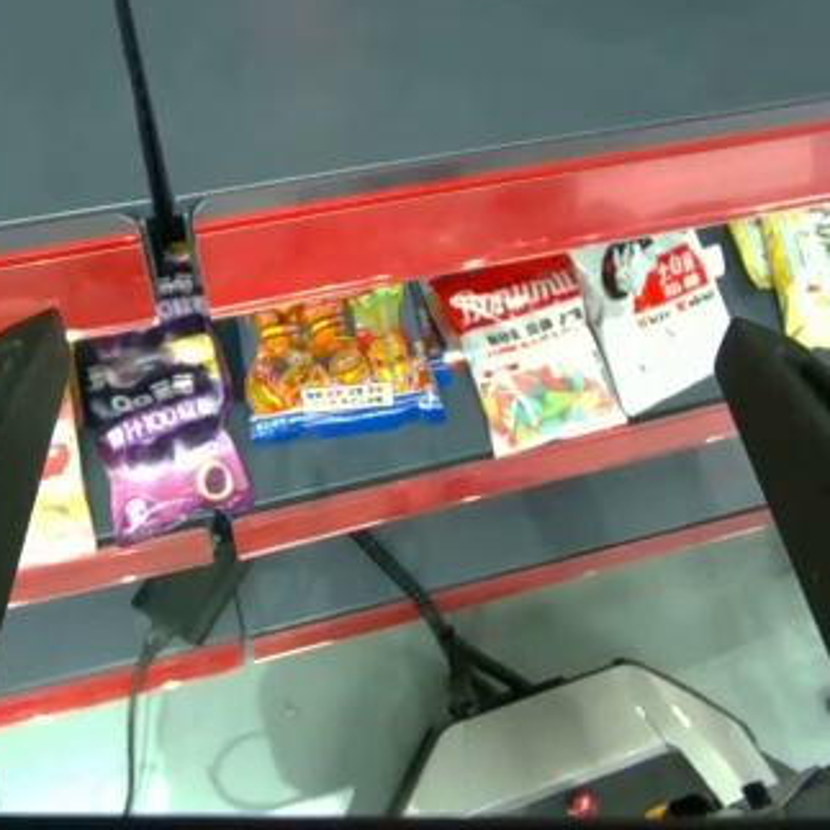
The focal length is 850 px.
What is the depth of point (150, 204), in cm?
30.9
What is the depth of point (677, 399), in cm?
75.6
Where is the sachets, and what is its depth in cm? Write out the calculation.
Location: (546, 381)
Endpoints: (471, 370), (588, 333)
Size in pixels = √((588 − 471)² + (370 − 333)²) = 123 px
True size ≈ 11.0 cm
Distance from the camera = focal length × true size / size in pixels = 850 × 11.0 / 123 = 76.0 cm
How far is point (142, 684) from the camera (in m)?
0.988
